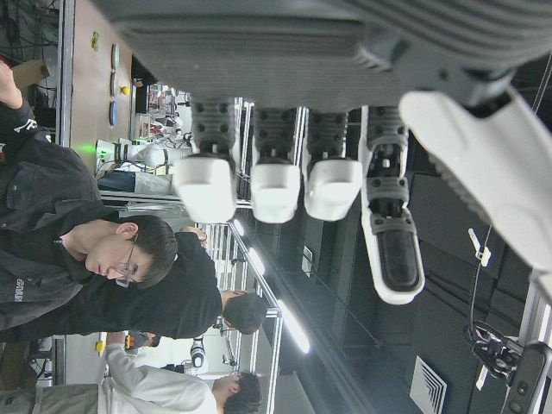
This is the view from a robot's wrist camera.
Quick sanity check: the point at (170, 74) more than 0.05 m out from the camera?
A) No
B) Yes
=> B)
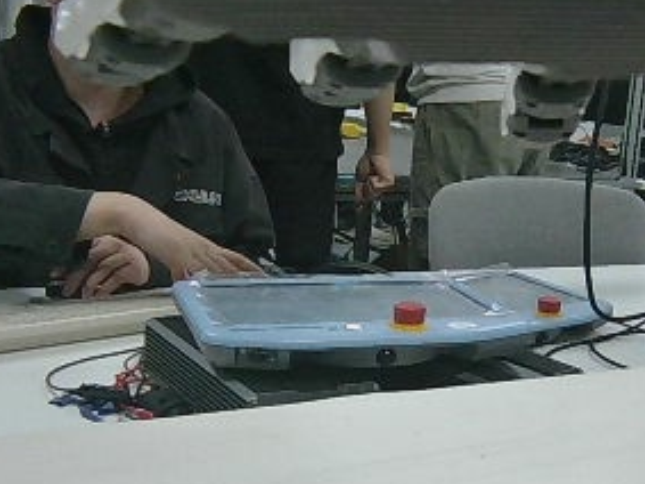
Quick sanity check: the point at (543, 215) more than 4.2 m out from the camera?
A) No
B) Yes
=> A)
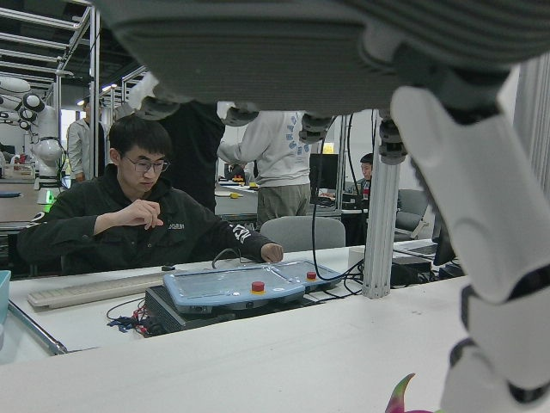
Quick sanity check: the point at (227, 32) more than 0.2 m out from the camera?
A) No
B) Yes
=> A)
